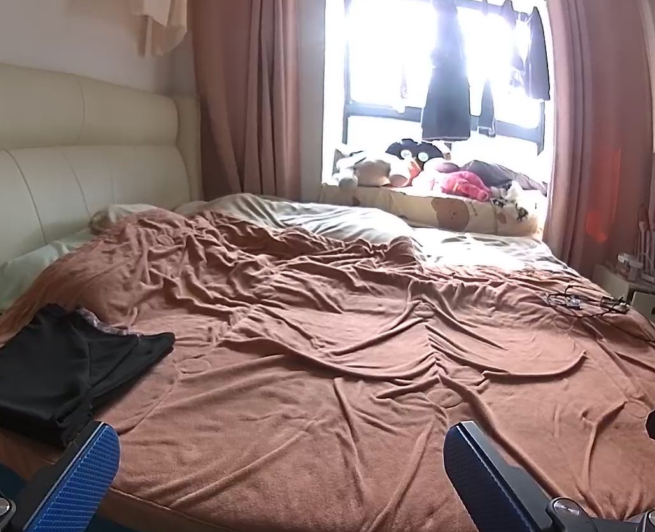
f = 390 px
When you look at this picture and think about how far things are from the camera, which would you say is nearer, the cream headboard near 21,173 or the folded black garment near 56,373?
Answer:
the folded black garment
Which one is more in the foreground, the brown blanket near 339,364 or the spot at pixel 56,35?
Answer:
the brown blanket near 339,364
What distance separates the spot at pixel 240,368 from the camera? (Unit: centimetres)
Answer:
roughly 56.4 centimeters
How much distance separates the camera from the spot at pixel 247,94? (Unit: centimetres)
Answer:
roughly 186.5 centimeters
